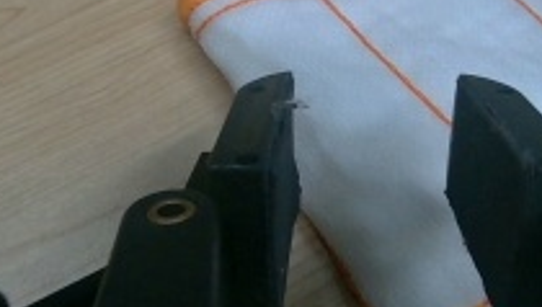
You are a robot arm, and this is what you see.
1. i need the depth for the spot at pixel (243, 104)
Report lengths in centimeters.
I'd estimate 9.1 centimeters.
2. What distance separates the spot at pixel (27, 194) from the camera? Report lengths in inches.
5.0 inches from the camera.
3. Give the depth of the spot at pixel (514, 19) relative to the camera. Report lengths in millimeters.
146 millimeters.
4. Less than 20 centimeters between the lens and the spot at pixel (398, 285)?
Yes
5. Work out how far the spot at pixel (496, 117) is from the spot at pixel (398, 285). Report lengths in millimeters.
About 49 millimeters apart.
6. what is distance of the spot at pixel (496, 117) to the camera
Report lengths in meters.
About 0.082 meters from the camera.
